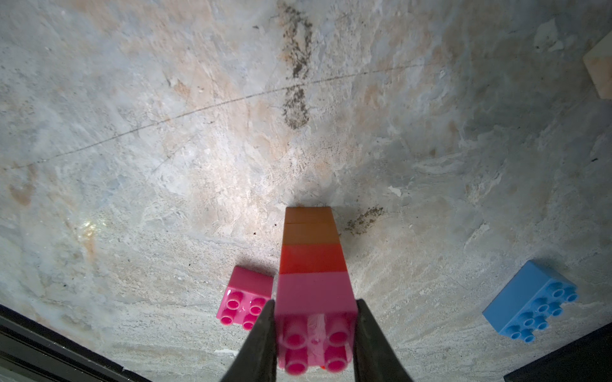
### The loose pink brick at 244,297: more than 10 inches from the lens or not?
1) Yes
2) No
2

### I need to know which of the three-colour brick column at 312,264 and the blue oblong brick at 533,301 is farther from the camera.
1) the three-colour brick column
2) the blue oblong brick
2

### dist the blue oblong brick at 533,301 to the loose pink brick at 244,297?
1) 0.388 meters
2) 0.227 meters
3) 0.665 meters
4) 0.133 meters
2

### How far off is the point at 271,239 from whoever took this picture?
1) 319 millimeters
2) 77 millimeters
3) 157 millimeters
3

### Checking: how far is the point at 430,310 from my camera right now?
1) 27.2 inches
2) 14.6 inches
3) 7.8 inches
3

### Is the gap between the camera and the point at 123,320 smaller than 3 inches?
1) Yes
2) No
2

